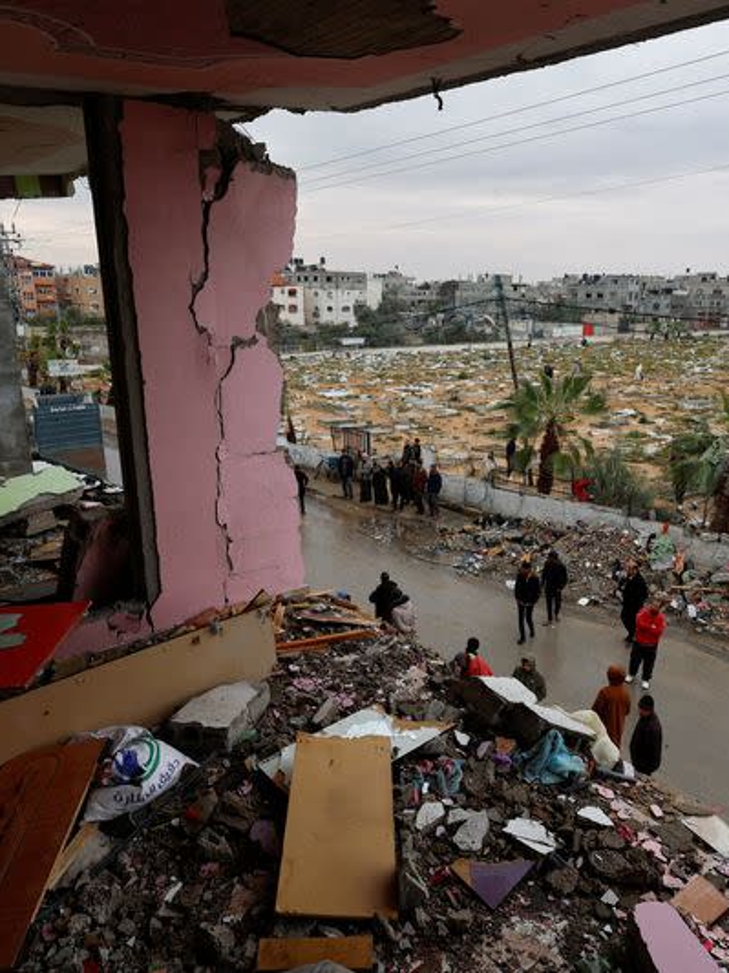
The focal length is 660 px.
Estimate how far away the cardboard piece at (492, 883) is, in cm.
275.6
